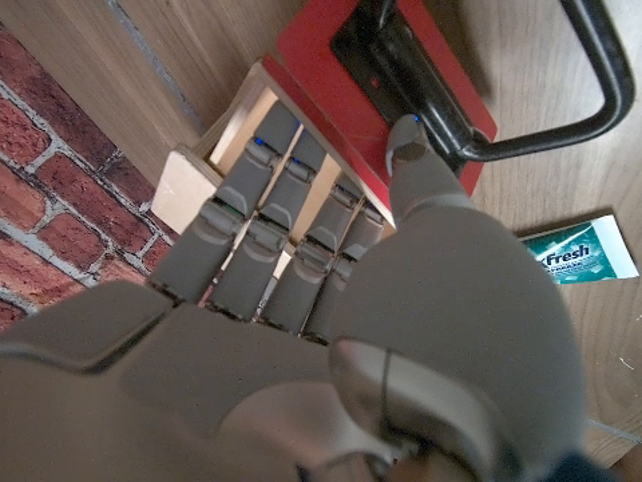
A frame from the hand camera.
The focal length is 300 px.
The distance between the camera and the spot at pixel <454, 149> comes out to 13 cm.
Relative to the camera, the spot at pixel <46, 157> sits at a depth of 44 cm.
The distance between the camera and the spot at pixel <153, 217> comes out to 57 cm.
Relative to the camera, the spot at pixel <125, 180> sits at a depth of 53 cm.
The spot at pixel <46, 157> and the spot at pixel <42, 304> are 21 cm apart.
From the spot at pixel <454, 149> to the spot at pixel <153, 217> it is 58 cm.
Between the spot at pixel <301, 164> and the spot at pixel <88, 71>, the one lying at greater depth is the spot at pixel <88, 71>.
